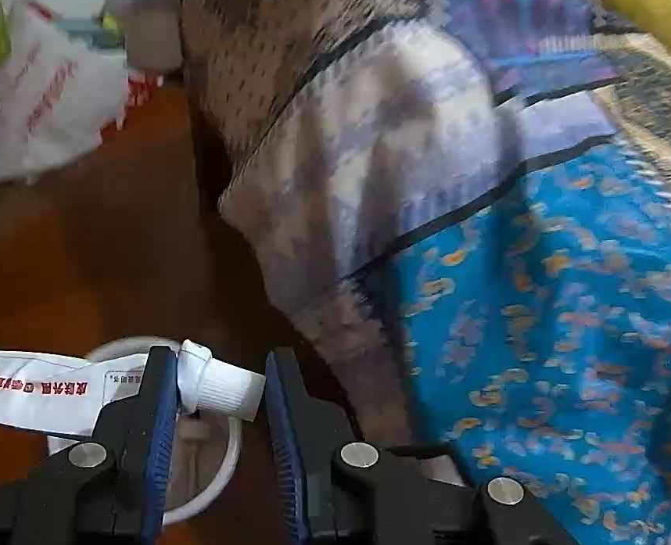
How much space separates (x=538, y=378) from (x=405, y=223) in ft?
0.365

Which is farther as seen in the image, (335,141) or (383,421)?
(383,421)

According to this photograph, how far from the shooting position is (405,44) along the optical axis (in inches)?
9.66

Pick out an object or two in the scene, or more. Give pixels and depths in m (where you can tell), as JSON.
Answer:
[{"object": "white toothpaste tube", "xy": [104, 389]}, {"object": "patterned bedspread", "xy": [542, 229], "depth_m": 0.239}]

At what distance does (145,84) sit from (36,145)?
9.34 inches

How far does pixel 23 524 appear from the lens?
5.2 centimetres

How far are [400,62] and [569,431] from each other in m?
0.221

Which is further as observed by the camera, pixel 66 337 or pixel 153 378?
pixel 66 337

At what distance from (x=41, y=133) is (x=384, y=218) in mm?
691

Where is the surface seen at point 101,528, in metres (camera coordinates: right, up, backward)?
(-0.033, -0.040, -0.059)

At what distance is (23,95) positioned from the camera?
0.628m

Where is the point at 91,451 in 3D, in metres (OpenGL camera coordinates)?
(-0.040, -0.032, -0.071)

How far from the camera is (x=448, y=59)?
0.250 meters

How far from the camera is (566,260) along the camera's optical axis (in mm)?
234

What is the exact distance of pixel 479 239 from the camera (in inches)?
10.15

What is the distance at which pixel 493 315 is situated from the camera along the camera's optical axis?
252mm

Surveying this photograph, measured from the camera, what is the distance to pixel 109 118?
0.771 m
